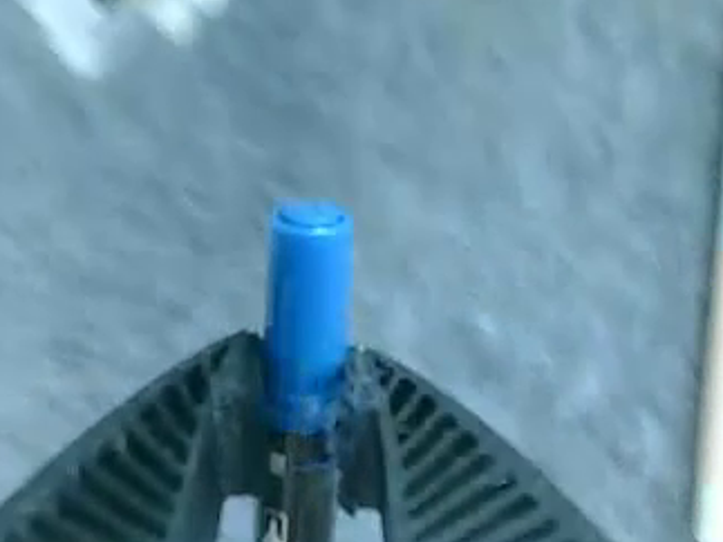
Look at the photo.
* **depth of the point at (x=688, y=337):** 252 mm
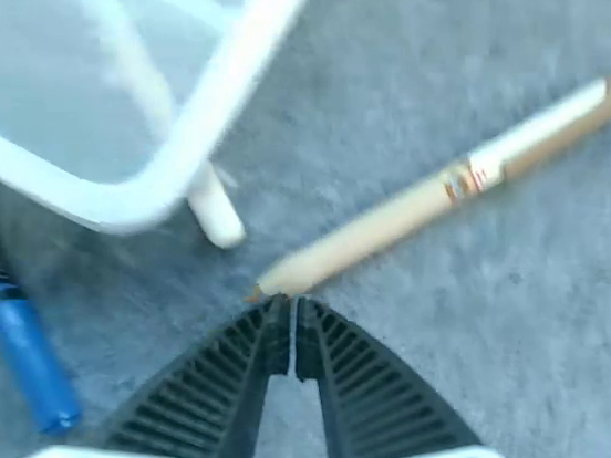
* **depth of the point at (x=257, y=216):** 163 mm
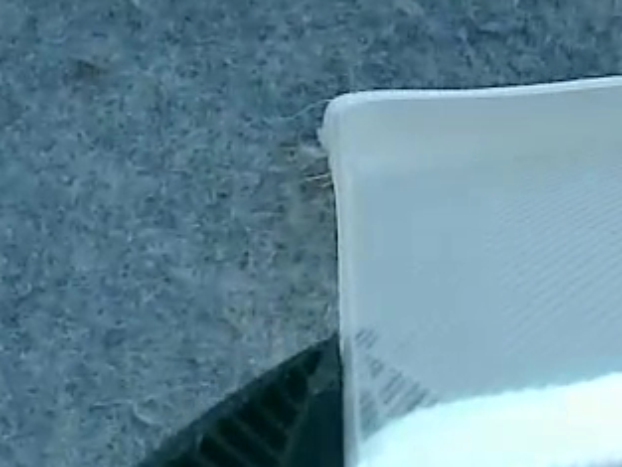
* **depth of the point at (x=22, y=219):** 295 mm
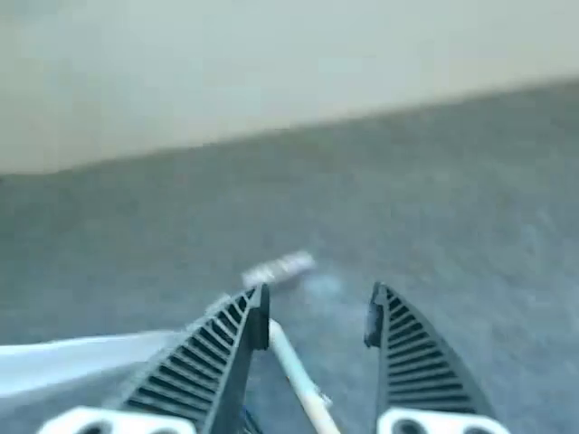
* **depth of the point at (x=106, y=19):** 447 mm
